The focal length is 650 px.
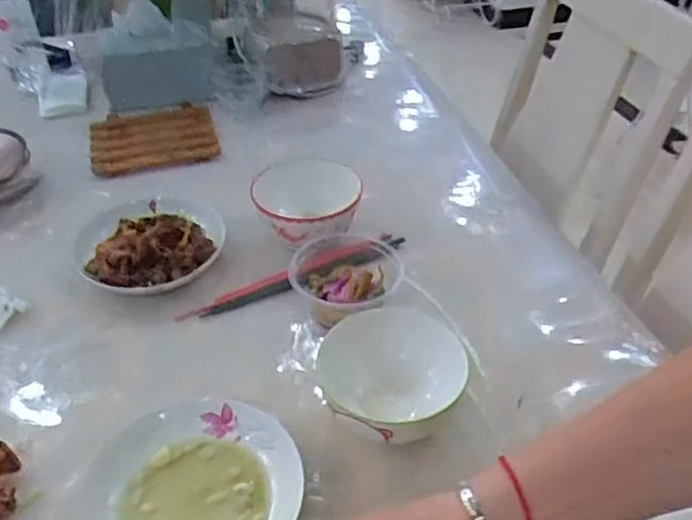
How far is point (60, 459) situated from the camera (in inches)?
21.38

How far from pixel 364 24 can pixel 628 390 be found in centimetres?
105.2

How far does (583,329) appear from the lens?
65.6cm

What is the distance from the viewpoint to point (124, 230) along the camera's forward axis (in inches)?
28.92

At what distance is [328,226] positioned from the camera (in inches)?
27.67

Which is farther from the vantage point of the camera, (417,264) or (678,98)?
(678,98)

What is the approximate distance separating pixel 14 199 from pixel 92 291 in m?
0.227

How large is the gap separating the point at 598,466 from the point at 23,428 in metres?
0.470

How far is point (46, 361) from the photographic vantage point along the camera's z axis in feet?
2.022

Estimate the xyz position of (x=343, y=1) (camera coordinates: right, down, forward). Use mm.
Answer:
(-4, -429, 1081)

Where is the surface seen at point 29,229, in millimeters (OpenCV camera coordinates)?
(-380, -37, 783)

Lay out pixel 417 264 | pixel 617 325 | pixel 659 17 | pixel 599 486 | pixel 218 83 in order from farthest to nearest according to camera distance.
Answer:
pixel 218 83, pixel 659 17, pixel 417 264, pixel 617 325, pixel 599 486

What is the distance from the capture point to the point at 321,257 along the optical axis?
0.709 meters

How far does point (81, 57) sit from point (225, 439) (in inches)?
35.32

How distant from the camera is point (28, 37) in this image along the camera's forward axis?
107.5cm

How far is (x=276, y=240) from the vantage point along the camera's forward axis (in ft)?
2.438

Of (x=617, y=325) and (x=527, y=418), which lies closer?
(x=527, y=418)

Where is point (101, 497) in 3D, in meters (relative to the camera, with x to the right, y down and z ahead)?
(-0.192, 0.186, 0.512)

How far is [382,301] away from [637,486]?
31.7 centimetres

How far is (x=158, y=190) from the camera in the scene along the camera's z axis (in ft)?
2.660

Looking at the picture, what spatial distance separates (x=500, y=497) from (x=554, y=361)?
1.078 feet

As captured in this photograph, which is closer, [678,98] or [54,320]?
[54,320]

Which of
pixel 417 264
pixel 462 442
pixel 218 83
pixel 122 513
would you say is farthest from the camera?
pixel 218 83
